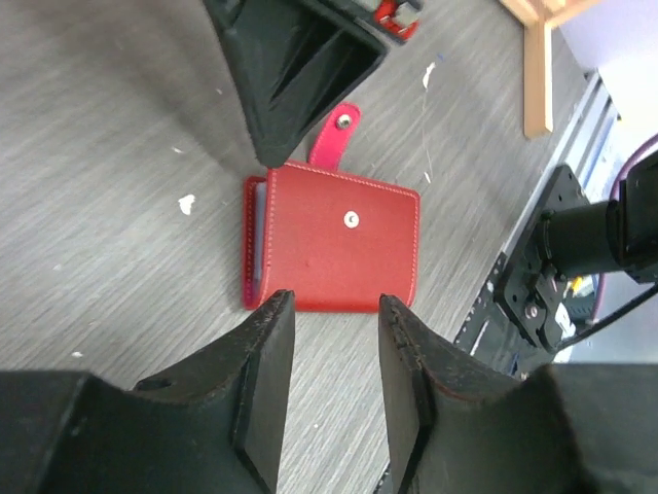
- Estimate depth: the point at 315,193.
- 234 millimetres
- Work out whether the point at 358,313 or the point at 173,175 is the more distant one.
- the point at 358,313
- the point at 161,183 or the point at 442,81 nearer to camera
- the point at 161,183
